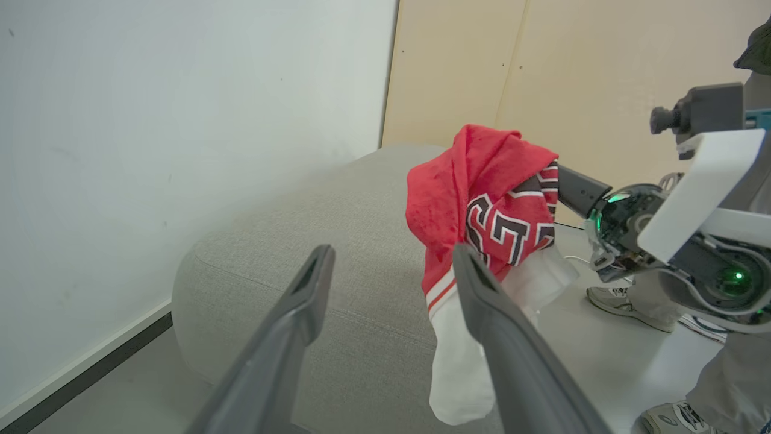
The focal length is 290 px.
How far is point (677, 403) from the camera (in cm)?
59.5
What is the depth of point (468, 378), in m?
0.206
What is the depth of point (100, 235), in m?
0.500
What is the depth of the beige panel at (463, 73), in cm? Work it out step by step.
Physical size ≈ 52.2 cm
Edge pixels: (391, 65), (506, 79)
Size in pixels = √((506 - 391)² + (79 - 65)²) = 116 px
Distance from the camera = focal length × physical size / size in pixels = 290 × 52.2 / 116 = 130.5 cm
